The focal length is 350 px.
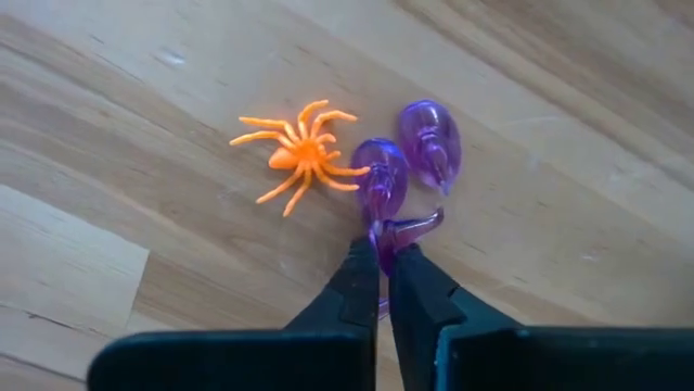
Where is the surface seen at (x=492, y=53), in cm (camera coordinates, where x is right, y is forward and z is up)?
(3.2, 8.1, 3.3)

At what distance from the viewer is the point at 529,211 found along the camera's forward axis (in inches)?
3.89

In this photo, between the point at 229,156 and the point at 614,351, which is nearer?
the point at 614,351

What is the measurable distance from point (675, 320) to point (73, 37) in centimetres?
19.2

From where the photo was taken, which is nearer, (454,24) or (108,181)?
(454,24)

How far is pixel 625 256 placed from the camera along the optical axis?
103 millimetres

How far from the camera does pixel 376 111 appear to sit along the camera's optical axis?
0.291 ft

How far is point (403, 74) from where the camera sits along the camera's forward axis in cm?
8.4

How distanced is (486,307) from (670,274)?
8.1 centimetres

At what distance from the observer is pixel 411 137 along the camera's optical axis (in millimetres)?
90

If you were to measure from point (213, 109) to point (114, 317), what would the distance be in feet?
0.32

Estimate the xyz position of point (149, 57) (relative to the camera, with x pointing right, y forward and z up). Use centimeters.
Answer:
(-5.1, 8.7, 3.4)

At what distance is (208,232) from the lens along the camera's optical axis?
0.11 meters

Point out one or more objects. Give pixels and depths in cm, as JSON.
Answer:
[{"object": "orange spider", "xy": [295, 158], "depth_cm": 9.1}]

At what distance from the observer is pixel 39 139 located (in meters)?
0.10

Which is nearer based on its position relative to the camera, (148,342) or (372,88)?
(148,342)

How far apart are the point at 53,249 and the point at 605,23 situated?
0.17 metres

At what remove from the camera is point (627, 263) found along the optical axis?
4.11 inches
